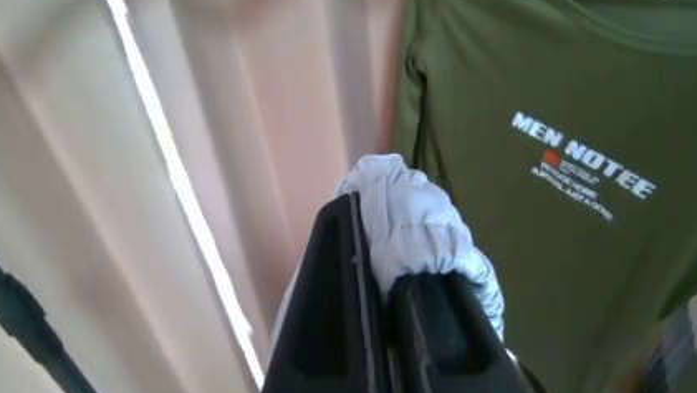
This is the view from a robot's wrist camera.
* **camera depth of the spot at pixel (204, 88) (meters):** 0.528
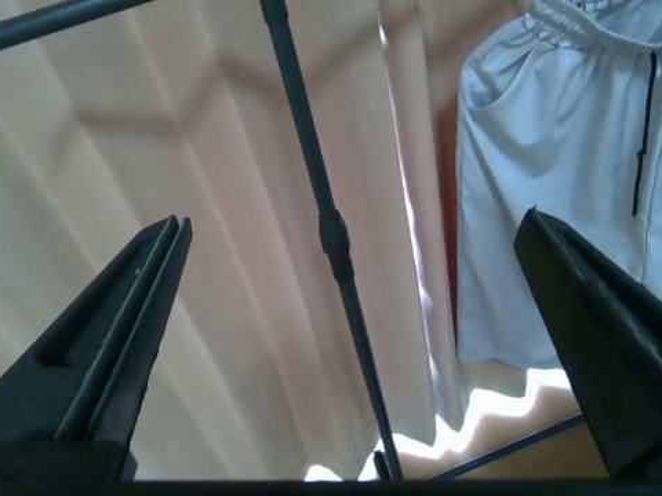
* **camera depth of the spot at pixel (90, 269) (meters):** 0.674
